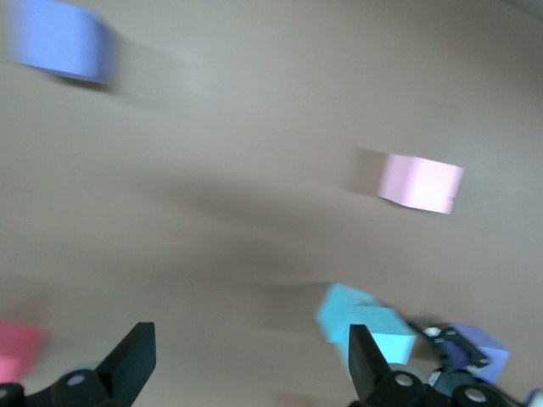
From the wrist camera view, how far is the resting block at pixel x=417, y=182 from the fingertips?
roughly 11.8 inches
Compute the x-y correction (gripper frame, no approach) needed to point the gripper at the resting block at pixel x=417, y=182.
7.1 inches to the right; 2.8 inches up
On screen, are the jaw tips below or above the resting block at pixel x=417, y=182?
below
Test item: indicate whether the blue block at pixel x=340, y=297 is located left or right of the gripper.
right
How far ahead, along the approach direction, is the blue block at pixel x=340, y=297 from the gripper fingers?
roughly 10.7 inches
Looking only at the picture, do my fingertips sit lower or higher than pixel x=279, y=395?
higher
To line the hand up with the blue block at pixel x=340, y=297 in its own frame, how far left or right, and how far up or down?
3.9 inches to the right; 3.3 inches down
